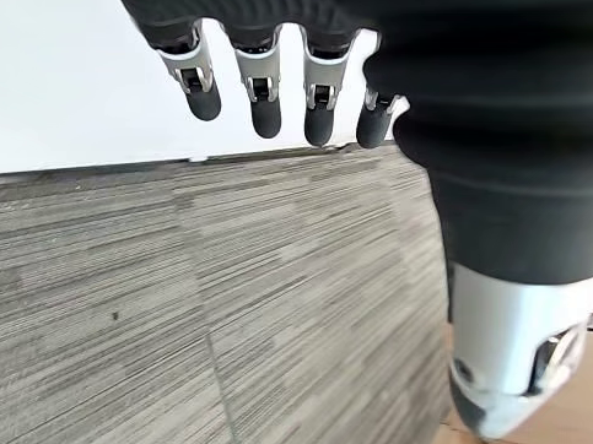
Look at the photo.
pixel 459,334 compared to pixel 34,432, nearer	pixel 459,334
